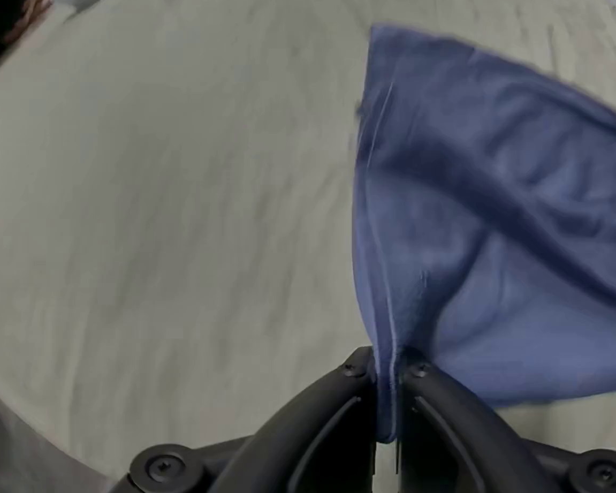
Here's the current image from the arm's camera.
Query: Tell me the distance between the point at (282, 325) and the point at (174, 143). [centimetres] Format: JSON
Result: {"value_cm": 13.5}
Query: Could you estimate how far the point at (614, 291) is from the camera? [centimetres] Format: JSON
Result: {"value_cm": 13.8}
Query: Is the distance from the camera to the point at (197, 296) smaller than the distance from the camera to the point at (174, 143)? Format: JSON
Result: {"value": true}
Query: Which of these two is further from the camera: the point at (455, 50), the point at (282, 325)? Format: JSON
Result: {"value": "point at (455, 50)"}
